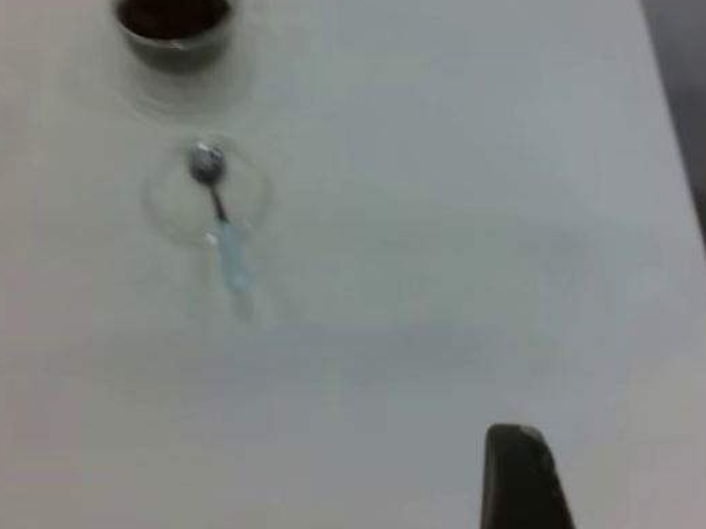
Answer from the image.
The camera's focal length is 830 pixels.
Prompt: Find the real distance, not the image one, between pixel [258, 53] and pixel [104, 130]. No need to be exact.
Response: around 0.13 m

Prompt: How much distance separates the camera from pixel [439, 412]? No need to be exact.
Response: around 0.50 m

Prompt: Checking: how far is pixel [104, 130] from my camera right now? No need to be exact.
Response: around 0.58 m

Prompt: Distance between pixel [499, 513] and pixel [201, 68] please
No need to be exact.
Response: around 0.54 m

Prompt: Say the depth of pixel [394, 252]. No need to be exact.
Response: around 0.55 m

Prompt: How far do you reckon pixel [394, 252] is from pixel [56, 90]? No need to be exact.
Response: around 0.27 m

Prompt: Which would the camera see as farther away: pixel [499, 513] or pixel [56, 90]?
Response: pixel [56, 90]

Prompt: Give the depth of pixel [258, 53] relative to the camera. No need to be exact.
Response: around 0.63 m

